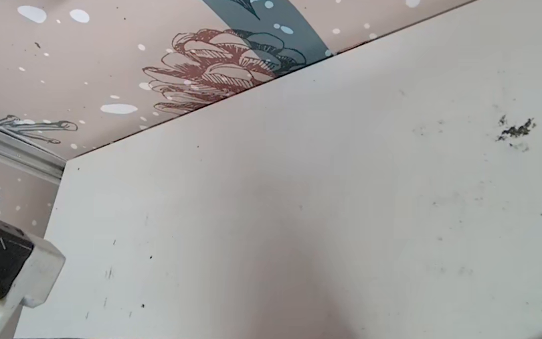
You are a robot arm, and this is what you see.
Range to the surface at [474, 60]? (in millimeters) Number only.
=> 416
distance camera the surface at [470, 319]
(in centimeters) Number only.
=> 35.2
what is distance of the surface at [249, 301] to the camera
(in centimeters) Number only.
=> 48.6
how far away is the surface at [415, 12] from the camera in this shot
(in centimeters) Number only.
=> 47.6
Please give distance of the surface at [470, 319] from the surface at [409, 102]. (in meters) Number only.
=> 0.191
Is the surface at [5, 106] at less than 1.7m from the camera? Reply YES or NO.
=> YES
